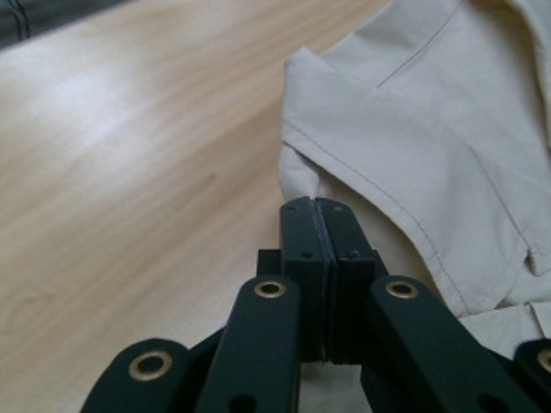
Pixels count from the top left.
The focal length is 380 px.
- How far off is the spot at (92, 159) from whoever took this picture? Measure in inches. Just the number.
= 7.9
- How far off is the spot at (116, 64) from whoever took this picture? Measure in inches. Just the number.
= 9.9
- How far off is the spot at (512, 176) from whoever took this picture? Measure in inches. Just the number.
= 7.4
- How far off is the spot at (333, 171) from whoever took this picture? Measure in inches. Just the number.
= 5.6
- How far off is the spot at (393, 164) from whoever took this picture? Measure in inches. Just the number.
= 5.8
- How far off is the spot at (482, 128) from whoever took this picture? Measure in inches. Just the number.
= 7.7
